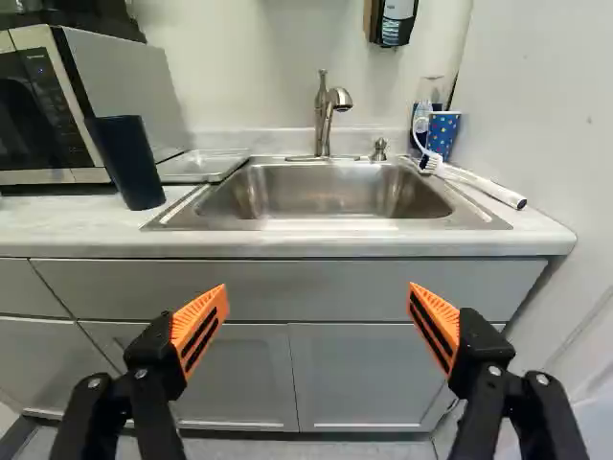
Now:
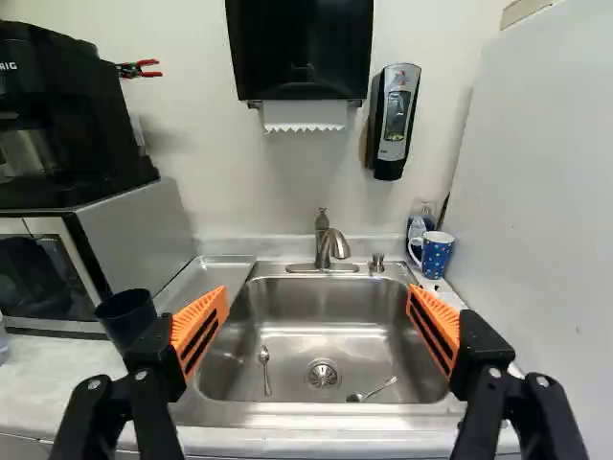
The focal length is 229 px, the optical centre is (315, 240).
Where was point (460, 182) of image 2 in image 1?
[470, 50]
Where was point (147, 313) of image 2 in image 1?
[139, 132]
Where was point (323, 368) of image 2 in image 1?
hidden
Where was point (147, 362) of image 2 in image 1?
on the gripper
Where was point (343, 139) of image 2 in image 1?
[345, 5]
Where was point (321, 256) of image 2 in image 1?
[321, 141]
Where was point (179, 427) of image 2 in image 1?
[176, 233]
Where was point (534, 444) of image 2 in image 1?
on the gripper
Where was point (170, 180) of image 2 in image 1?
[157, 49]
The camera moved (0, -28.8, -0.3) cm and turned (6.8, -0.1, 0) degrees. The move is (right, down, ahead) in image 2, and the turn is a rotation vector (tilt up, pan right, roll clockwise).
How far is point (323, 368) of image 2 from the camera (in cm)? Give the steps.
Same point in image 1: hidden, so can't triangulate
Estimated depth ≈ 71.5 cm
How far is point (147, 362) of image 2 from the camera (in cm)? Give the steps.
Same point in image 1: it moves with the camera, so can't triangulate
Estimated depth ≈ 10.6 cm
